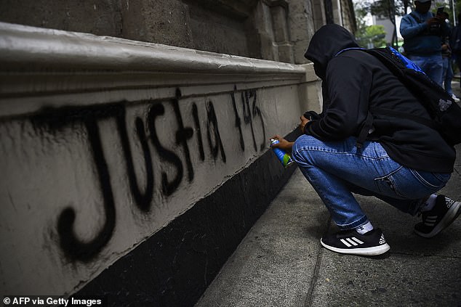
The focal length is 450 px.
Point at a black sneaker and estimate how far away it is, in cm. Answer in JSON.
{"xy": [356, 242], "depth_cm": 178.6}
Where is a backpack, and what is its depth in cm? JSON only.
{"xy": [422, 93], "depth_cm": 161.5}
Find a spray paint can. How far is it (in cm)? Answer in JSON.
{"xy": [281, 154], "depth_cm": 202.2}
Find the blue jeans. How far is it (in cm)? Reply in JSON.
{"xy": [361, 178], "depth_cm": 170.6}
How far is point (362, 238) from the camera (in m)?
1.783
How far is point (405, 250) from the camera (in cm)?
180.2
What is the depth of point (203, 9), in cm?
258.9
